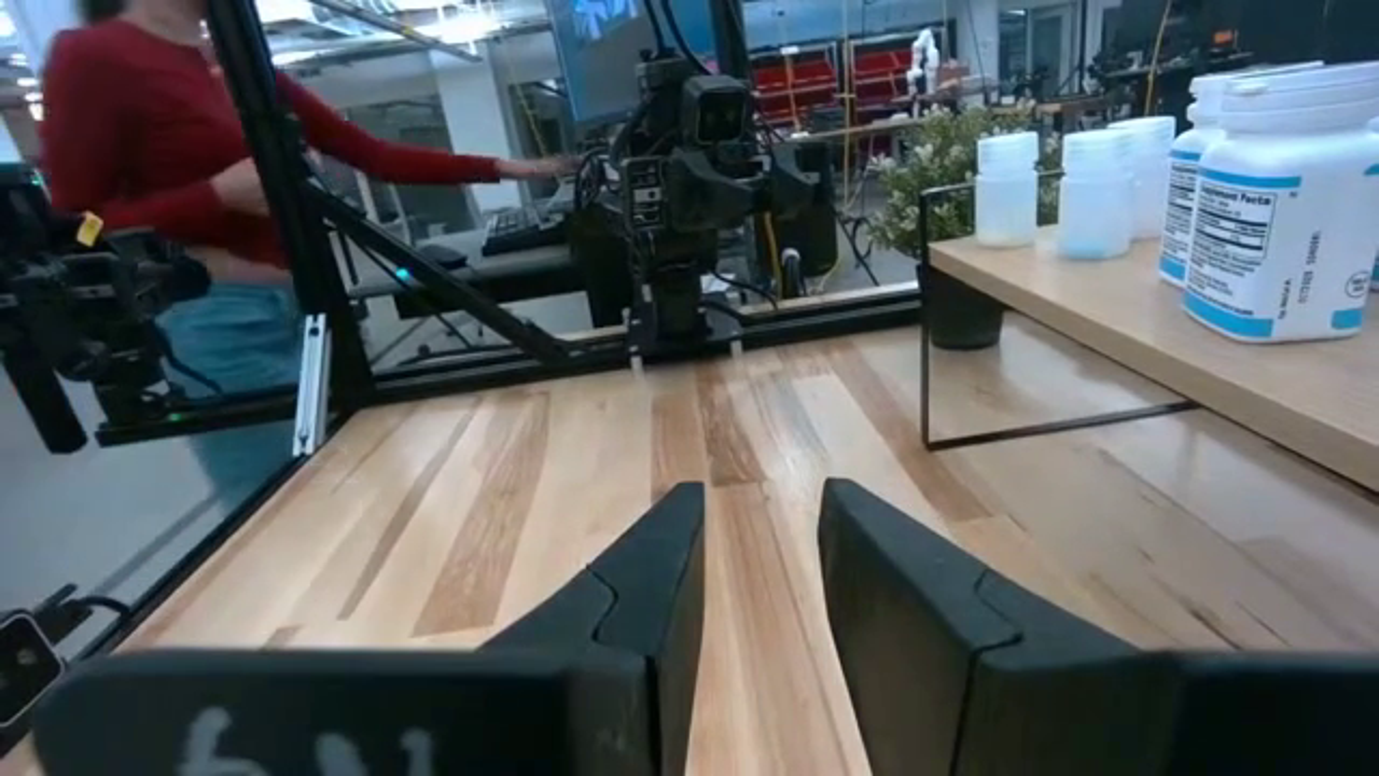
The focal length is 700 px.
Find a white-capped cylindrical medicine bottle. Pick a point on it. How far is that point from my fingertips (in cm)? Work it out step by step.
Where the fingertips would meet: at (769, 515), depth ≈ 10.9 cm
White-capped cylindrical medicine bottle: at (1285, 233), depth ≈ 21.9 cm
Ahead = object depth - fingertip depth = 21.9 - 10.9 = 11.0 cm
Right of the fingertips ≈ 17.4 cm
Down from the fingertips ≈ -7.0 cm
Distance = √(ahead² + right² + down²) = √(11.0² + 17.4² + (-7.0)²) = 21.7 cm
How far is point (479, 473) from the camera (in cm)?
56.8
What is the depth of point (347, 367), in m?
0.76
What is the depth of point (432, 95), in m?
3.43
